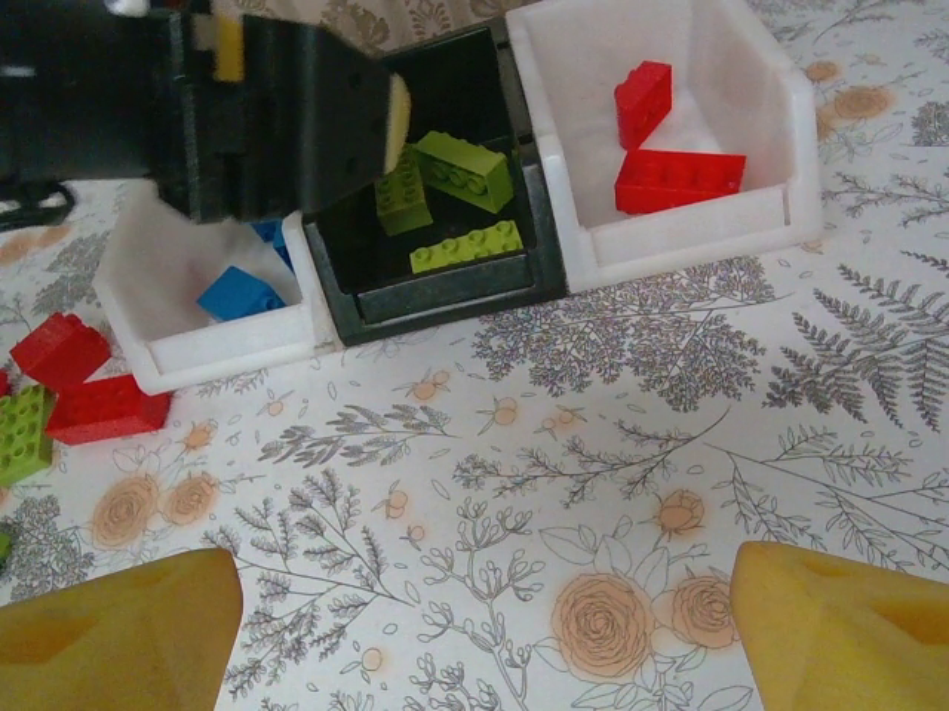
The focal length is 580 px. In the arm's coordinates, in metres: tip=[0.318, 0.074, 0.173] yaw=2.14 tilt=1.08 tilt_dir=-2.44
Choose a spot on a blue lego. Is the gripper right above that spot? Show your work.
Blue lego: at (239, 295)
Spot straight below the gripper: (592, 684)
Gap right in the image ~ -0.174 m
Gap up in the image ~ 0.203 m
Image right, in the arm's axes = (cos(yaw), sin(yaw)) = (cos(2.14), sin(2.14)) = (-0.539, 0.842)
Image up, in the arm's axes = (-sin(yaw), cos(yaw)) = (-0.842, -0.539)
Move = gap right * image right + gap up * image up = -0.174 * (-0.539, 0.842) + 0.203 * (-0.842, -0.539) = (-0.077, -0.256) m
Target = tip + move = (0.318, 0.074) + (-0.077, -0.256) = (0.241, -0.182) m
Distance to move = sqrt((-0.077)**2 + (-0.256)**2) = 0.267 m
Lined up (within 0.02 m)? 0.267 >= 0.02, so no
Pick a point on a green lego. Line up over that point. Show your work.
Green lego: at (460, 169)
Spot straight below the gripper: (592, 684)
Gap right in the image ~ -0.040 m
Gap up in the image ~ 0.275 m
Image right, in the arm's axes = (cos(yaw), sin(yaw)) = (cos(2.14), sin(2.14)) = (-0.539, 0.842)
Image up, in the arm's axes = (-sin(yaw), cos(yaw)) = (-0.842, -0.539)
Move = gap right * image right + gap up * image up = -0.040 * (-0.539, 0.842) + 0.275 * (-0.842, -0.539) = (-0.210, -0.182) m
Target = tip + move = (0.318, 0.074) + (-0.210, -0.182) = (0.108, -0.108) m
Distance to move = sqrt((-0.210)**2 + (-0.182)**2) = 0.278 m
Lined up before moving (within 0.02 m)? 0.278 >= 0.02, so no
